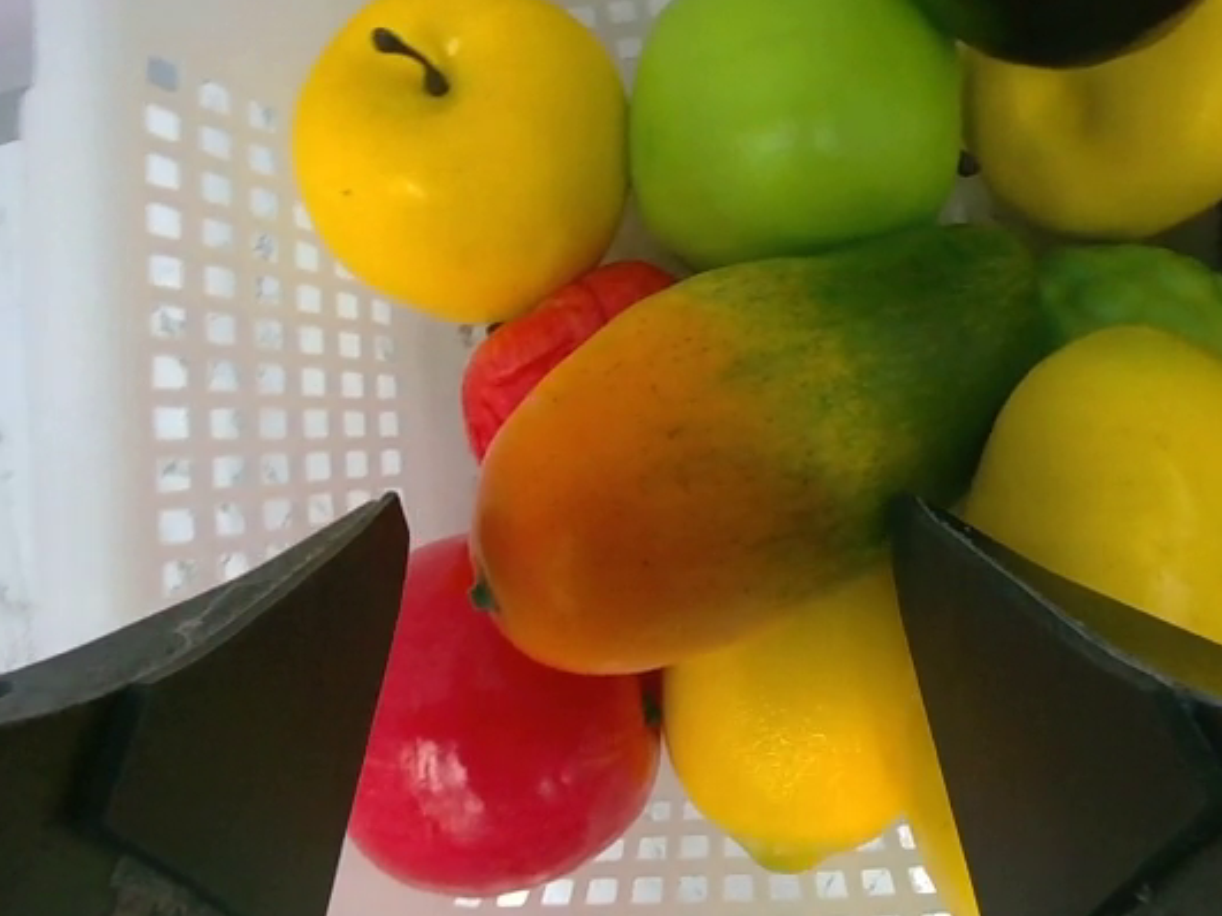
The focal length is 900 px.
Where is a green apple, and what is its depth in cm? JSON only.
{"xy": [795, 113], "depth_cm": 17.7}
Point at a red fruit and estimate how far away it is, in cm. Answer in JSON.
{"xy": [525, 348], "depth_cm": 19.2}
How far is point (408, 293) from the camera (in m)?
0.20
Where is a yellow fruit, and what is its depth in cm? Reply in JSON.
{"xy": [1138, 470], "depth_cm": 12.9}
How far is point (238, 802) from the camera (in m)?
0.09
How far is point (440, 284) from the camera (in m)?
0.20
